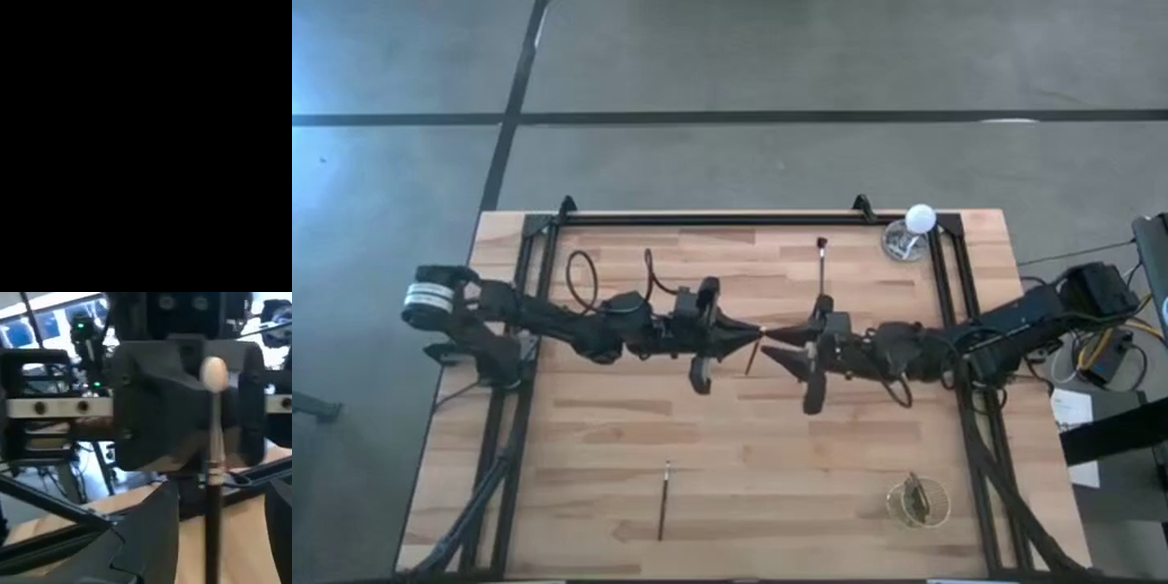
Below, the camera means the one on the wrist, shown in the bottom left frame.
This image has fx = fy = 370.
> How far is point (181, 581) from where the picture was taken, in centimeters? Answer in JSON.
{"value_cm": 47.3}
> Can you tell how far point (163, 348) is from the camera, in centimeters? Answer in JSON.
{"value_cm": 15.8}
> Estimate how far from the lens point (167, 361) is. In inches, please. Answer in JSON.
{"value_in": 6.0}
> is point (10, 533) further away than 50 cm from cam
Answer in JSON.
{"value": true}
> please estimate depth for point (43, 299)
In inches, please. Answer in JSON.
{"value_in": 165.3}
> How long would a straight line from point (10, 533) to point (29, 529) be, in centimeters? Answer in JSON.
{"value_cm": 4.2}
